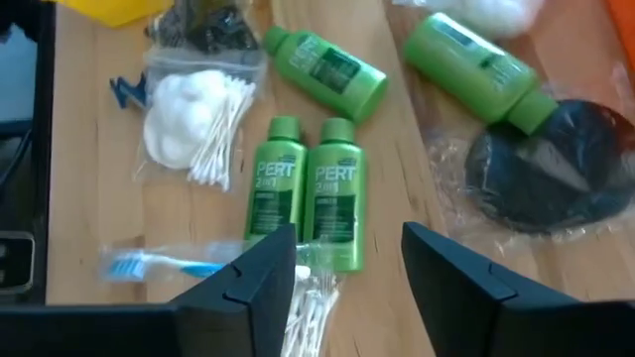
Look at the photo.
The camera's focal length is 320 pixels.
Query: Along the approach axis only, how far from the fingertips to the green bottle near (x=342, y=82) in centimeters?
Result: 12.6 centimetres
Query: In the tool frame, where vertically is the green bottle near (x=342, y=82) compared with the gripper's line of pointing in centimeters?
Result: up 4.0 centimetres
